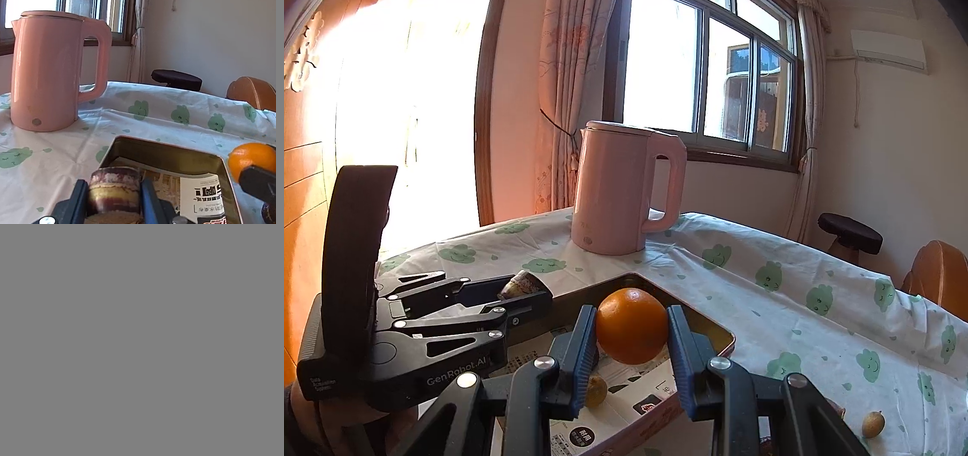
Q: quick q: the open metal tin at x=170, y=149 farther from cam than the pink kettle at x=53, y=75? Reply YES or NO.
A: NO
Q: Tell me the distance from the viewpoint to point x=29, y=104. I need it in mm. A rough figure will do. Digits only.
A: 301
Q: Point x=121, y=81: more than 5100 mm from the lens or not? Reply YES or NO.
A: NO
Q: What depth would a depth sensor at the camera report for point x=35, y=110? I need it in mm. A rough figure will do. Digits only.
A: 305
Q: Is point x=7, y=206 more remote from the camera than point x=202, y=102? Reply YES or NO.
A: NO
